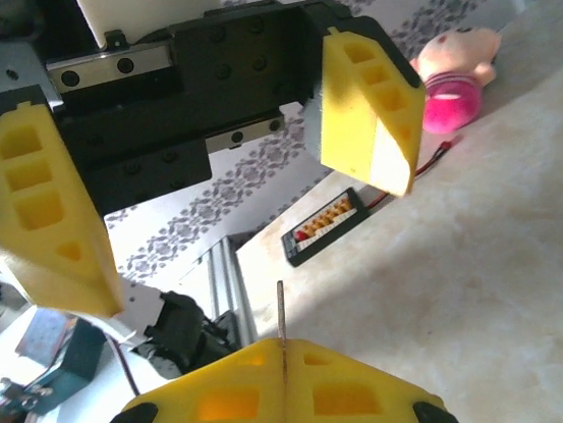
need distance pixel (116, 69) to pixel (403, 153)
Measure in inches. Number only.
4.3
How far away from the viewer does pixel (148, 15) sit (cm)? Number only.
14.7
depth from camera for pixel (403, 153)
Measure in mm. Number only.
127
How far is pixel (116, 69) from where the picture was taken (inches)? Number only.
5.8
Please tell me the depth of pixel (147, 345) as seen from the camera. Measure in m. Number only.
0.460
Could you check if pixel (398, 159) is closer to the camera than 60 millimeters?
No.
